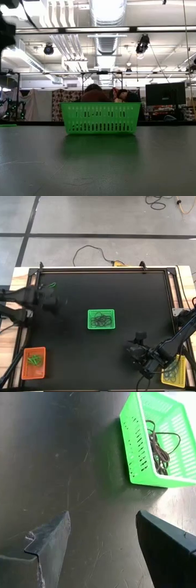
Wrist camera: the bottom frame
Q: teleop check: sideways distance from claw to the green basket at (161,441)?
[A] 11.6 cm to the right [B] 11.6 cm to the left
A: [A]
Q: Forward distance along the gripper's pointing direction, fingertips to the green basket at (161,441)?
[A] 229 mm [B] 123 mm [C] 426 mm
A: [A]
